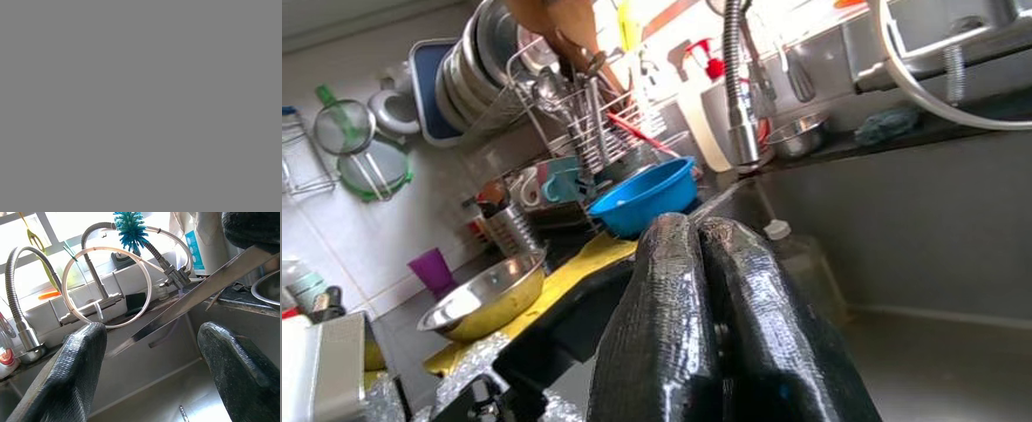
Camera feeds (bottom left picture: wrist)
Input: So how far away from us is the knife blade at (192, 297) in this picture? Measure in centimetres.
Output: 10.2 cm
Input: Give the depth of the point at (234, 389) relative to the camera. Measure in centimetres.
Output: 6.7 cm
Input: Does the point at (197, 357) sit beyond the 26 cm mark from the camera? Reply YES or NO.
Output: YES
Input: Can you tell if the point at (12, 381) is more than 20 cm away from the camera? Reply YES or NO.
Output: YES
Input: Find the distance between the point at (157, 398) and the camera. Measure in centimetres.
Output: 49.5 cm
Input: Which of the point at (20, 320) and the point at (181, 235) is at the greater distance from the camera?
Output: the point at (181, 235)
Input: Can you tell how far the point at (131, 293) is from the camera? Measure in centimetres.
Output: 54.2 cm
